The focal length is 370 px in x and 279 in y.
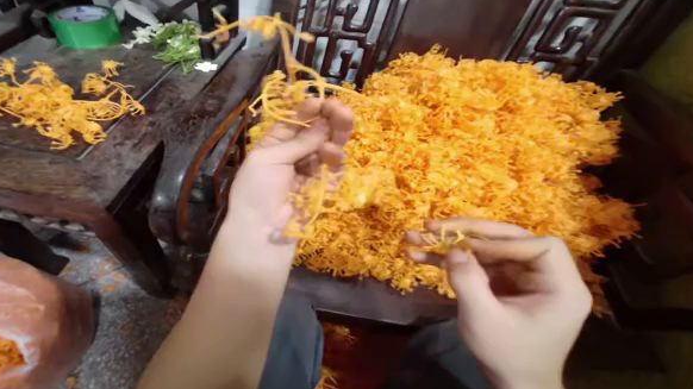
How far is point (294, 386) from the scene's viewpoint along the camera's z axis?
0.359 m

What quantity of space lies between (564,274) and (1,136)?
1.820ft

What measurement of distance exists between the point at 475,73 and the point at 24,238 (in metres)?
0.817

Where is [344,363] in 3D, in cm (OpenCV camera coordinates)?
(-1.2, 33.2, 59.2)

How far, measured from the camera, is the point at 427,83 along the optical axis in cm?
50.9

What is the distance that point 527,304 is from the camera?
0.829 ft

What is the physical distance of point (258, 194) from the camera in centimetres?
25.0

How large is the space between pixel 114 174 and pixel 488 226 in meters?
0.351

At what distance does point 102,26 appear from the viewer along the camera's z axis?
51.7 cm

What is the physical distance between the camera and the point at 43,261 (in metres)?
0.636

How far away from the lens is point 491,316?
9.61 inches

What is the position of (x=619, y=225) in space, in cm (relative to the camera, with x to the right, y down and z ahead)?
(34.7, 5.0, 58.9)

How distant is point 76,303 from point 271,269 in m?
0.561

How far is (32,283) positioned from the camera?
0.495m

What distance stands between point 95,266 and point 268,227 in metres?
0.737

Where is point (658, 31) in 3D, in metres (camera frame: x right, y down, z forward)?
(0.438, -0.315, 0.635)

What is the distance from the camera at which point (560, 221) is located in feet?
1.712
